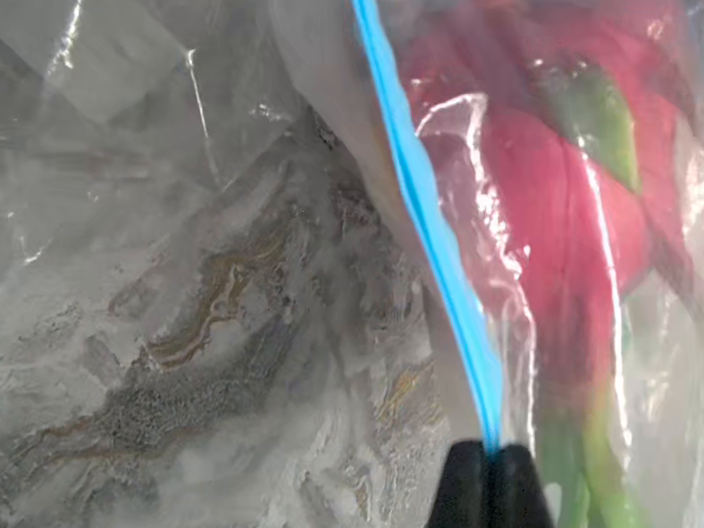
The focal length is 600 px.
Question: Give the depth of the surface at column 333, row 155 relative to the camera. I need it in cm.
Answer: 31.9 centimetres.

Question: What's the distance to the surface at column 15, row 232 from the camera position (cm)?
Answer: 31.6 centimetres.

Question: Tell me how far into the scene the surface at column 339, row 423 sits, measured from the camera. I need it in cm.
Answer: 32.3 centimetres.

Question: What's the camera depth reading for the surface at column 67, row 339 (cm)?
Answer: 31.9 centimetres.

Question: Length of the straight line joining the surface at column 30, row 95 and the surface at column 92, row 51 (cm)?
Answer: 3.2 centimetres.

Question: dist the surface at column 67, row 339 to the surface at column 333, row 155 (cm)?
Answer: 13.9 centimetres.

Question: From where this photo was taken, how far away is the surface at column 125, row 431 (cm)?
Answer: 32.1 centimetres.

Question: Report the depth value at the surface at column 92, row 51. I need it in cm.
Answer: 31.4 centimetres.

